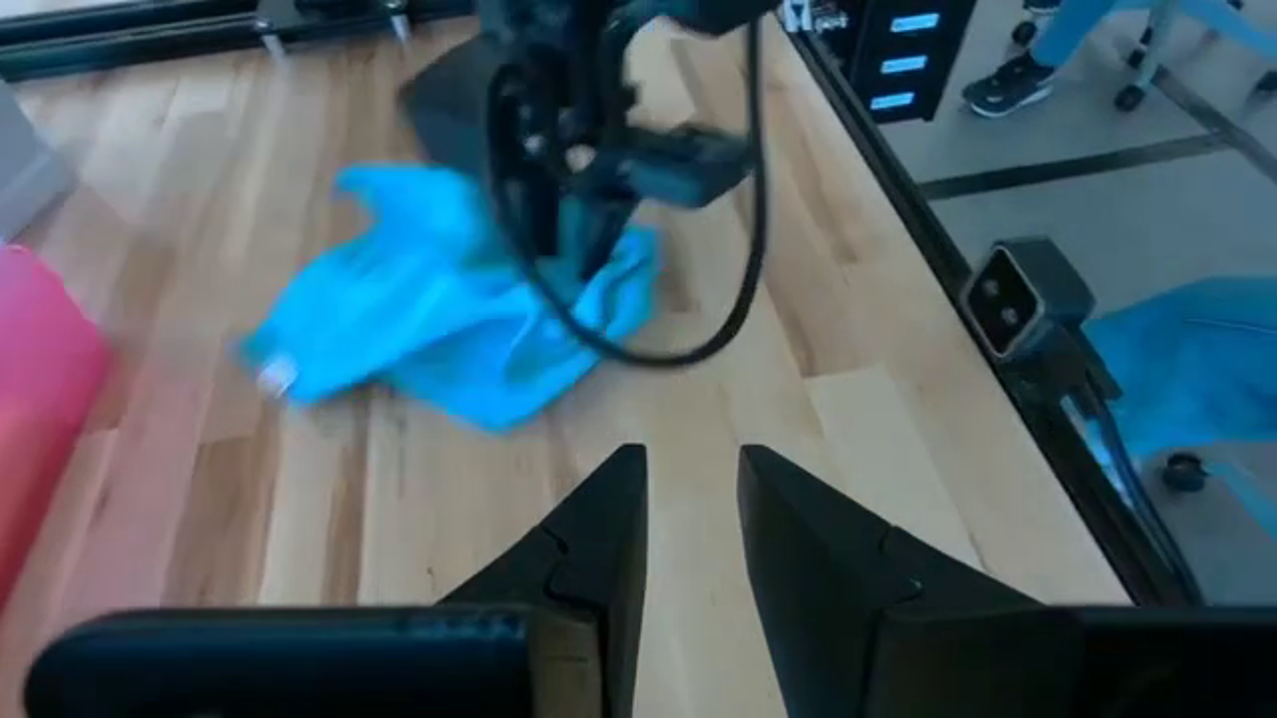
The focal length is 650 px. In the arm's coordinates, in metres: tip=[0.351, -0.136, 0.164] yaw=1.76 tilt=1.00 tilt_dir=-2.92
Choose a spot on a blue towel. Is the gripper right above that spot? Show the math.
Blue towel: at (414, 312)
Spot straight below the gripper: (693, 686)
Error right in the picture ≈ -0.130 m
Error up in the picture ≈ 0.160 m
Picture right, in the arm's axes = (cos(yaw), sin(yaw)) = (cos(1.76), sin(1.76)) = (-0.188, 0.982)
Picture up, in the arm's axes = (-sin(yaw), cos(yaw)) = (-0.982, -0.188)
Move = error right × picture right + error up × picture up = -0.130 × (-0.188, 0.982) + 0.160 × (-0.982, -0.188) = (-0.133, -0.158) m
Goal = tip + move = (0.351, -0.136) + (-0.133, -0.158) = (0.218, -0.294) m
Length of the move = √((-0.133)² + (-0.158)²) = 0.207 m
Lined up (within 0.02 m)? 0.207 ≥ 0.02, so no
